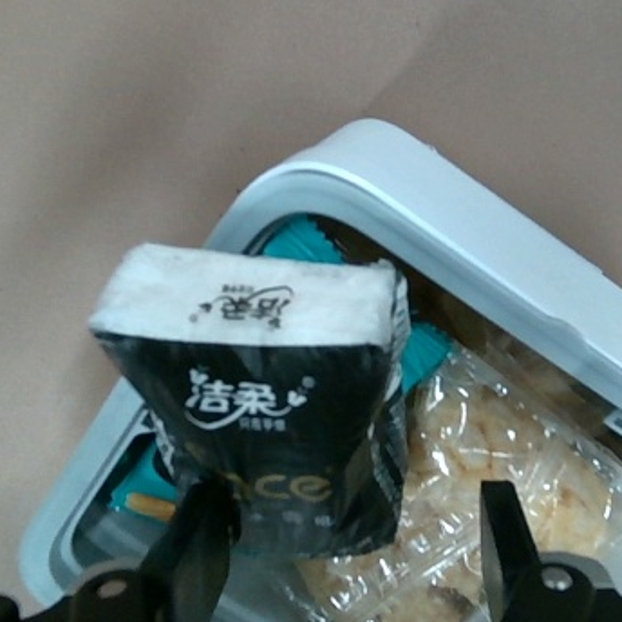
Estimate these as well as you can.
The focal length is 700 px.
Q1. How far to the side of the end effector does the black printed packet @ 259,366 lie? Answer in a sentence.
A1. The lateral offset of the black printed packet @ 259,366 from the gripper fingertips is 0.013 metres left.

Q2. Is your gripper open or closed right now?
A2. It is open.

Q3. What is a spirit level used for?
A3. It is used to check whether a surface is perfectly horizontal or vertical.

Q4. At what distance from the camera does the black printed packet @ 259,366 appear? Answer in a sentence.
A4. The black printed packet @ 259,366 appears at a camera distance of 0.116 metres.

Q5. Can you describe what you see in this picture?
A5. A black and white tissue packet with Chinese writing sits over a pale plastic container holding baked food in clear wrap and some teal wrappers, all on a plain brown surface.

